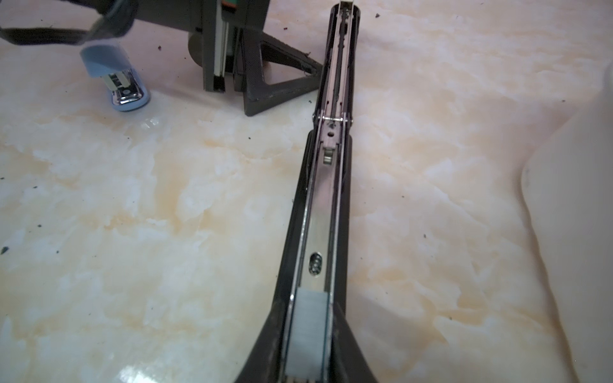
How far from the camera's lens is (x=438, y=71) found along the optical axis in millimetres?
196

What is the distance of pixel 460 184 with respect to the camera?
0.141m

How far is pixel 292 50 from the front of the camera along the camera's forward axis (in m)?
0.180

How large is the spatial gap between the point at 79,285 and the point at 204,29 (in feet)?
0.467

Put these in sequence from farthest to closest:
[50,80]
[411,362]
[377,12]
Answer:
1. [377,12]
2. [50,80]
3. [411,362]

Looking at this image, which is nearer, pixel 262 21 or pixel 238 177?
pixel 262 21

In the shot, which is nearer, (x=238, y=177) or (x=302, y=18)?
(x=238, y=177)

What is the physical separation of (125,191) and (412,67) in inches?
9.83

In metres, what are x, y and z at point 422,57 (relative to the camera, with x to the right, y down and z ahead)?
(0.114, -0.120, 0.206)

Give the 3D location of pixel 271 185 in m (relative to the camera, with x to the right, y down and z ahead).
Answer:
(-0.022, -0.004, 0.143)

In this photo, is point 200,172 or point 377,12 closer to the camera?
point 200,172

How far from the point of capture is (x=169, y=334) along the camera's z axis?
10.5 cm

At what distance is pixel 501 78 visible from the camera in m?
0.189

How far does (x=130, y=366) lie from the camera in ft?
0.324

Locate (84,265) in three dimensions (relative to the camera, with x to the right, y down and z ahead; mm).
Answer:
(-124, 39, 120)

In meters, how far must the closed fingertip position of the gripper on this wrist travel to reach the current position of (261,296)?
0.027

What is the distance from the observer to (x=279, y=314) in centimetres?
8.3

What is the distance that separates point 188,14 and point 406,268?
16.3cm

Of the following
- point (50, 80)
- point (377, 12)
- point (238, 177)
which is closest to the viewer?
point (238, 177)

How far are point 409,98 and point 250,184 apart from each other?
0.481ft

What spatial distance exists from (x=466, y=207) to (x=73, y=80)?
337mm

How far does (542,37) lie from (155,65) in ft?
1.275

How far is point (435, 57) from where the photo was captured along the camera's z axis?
0.674 ft

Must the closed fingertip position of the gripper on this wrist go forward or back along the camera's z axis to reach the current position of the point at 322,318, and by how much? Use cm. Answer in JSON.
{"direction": "back", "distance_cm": 1.7}

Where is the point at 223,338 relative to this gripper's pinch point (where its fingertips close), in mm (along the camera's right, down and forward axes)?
(-38, 16, 9)

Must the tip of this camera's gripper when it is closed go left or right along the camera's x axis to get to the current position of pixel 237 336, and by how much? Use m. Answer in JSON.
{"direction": "left", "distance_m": 0.032}

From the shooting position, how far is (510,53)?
0.207 metres
